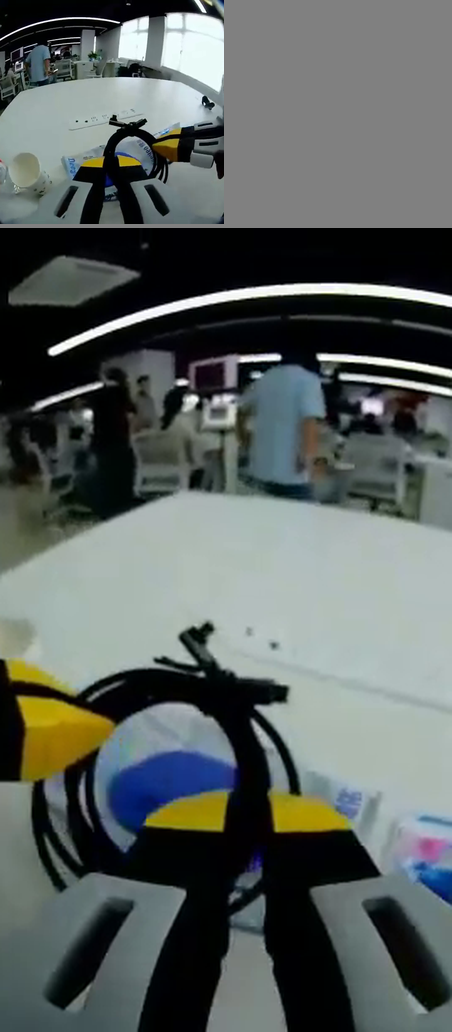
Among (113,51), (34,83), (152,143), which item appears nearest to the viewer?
(152,143)

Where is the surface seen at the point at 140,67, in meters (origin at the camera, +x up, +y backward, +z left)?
(1.132, -2.287, -0.743)

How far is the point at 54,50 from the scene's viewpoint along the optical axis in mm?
4370

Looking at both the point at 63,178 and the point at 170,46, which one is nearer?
the point at 63,178

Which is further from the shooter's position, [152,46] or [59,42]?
[59,42]

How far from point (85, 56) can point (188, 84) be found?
4.97 m

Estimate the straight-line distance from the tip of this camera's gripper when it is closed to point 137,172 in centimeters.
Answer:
6.2

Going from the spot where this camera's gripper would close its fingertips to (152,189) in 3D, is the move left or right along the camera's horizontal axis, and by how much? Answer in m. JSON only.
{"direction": "right", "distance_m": 0.036}

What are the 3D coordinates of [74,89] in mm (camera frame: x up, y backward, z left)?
(141, -579, 234)

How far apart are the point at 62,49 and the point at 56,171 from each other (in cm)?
653.6

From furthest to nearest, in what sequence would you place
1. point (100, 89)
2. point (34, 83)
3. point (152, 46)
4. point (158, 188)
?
point (152, 46) > point (34, 83) > point (100, 89) > point (158, 188)

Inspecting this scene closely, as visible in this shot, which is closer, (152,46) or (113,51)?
(152,46)

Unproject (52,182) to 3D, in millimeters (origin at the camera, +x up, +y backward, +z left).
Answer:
(-151, -141, 126)

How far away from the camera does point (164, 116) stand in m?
0.40

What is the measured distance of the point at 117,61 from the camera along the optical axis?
3.04 m

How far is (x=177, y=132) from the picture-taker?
0.404 ft

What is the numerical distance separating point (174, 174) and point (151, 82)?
90.3 centimetres

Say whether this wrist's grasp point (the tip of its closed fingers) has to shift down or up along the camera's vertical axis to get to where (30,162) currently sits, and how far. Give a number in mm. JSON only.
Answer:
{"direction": "down", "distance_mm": 31}

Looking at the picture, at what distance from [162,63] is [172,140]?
111.64 inches

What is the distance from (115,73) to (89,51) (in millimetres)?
3044

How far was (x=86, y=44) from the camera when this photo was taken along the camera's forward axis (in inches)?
171.03

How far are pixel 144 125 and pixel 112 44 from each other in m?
5.01

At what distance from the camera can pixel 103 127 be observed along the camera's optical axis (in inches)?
12.30

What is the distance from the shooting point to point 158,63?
232.2cm

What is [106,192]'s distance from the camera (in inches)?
5.57

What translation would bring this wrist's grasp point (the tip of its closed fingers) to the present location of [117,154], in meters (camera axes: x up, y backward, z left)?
(-0.045, -0.095, -0.021)

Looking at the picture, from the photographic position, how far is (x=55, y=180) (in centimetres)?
14.7
